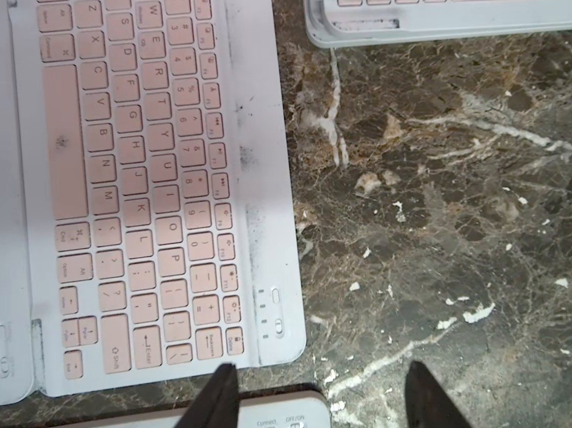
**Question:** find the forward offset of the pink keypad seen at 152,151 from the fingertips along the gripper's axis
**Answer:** 13.1 centimeters or so.

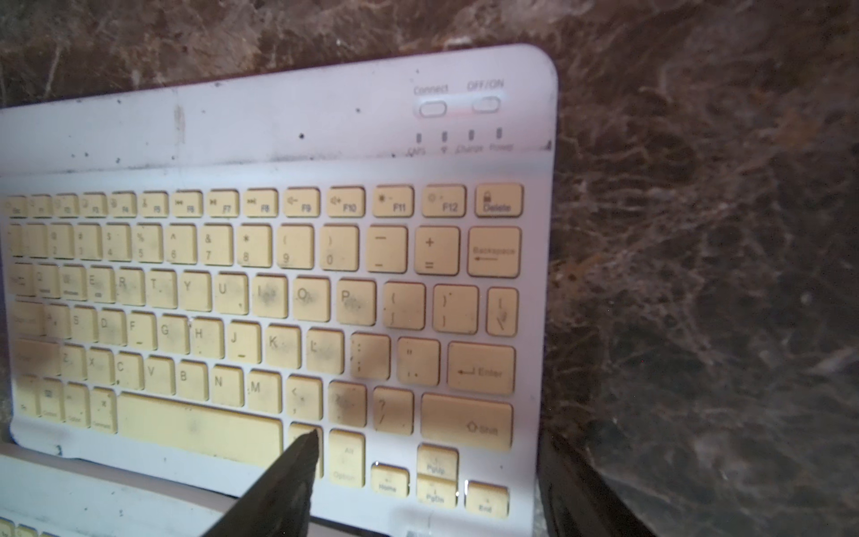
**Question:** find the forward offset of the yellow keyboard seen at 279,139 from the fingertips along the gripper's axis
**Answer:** 5.2 centimeters or so.

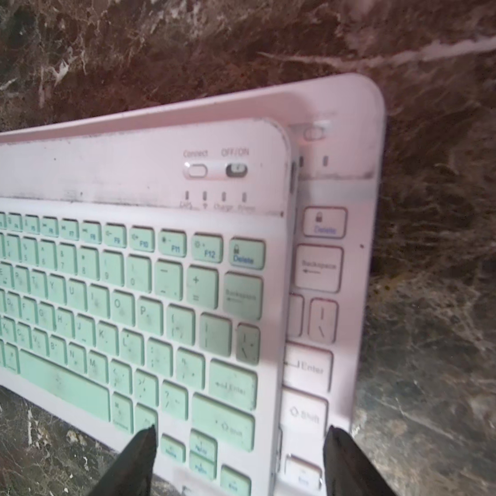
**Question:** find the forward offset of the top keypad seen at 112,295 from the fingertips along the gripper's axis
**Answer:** 5.6 centimeters or so.

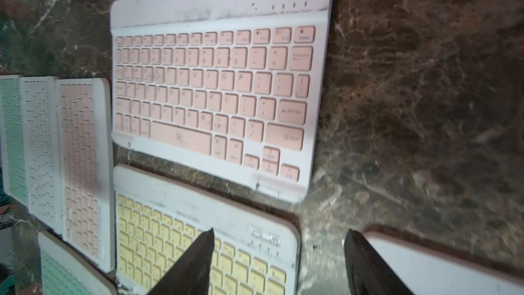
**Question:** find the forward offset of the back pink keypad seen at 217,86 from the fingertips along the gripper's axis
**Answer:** 10.4 centimeters or so.

